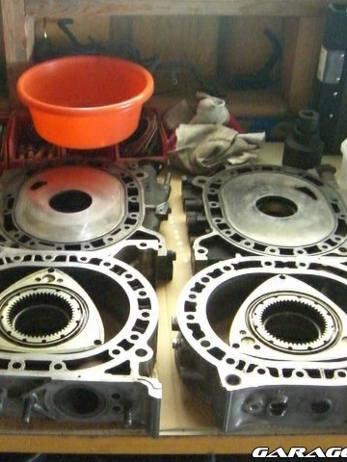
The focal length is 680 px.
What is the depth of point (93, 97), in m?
1.365
